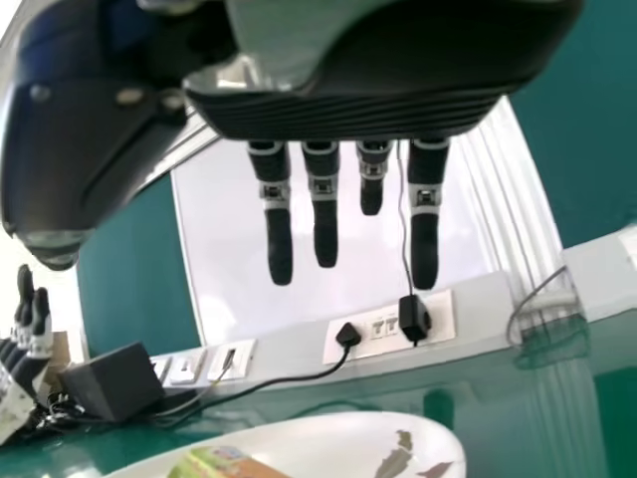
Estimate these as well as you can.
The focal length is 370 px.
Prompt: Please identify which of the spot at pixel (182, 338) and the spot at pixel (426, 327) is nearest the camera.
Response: It's the spot at pixel (426, 327).

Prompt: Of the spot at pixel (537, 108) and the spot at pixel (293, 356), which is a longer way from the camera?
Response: The more distant is the spot at pixel (293, 356).

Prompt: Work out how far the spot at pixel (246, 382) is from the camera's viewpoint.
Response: I'd say 0.637 m.

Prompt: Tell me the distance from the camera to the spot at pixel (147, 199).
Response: Roughly 0.943 m from the viewpoint.

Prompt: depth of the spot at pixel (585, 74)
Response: Roughly 0.473 m.

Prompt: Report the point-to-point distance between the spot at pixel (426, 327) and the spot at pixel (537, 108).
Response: Around 0.379 m.

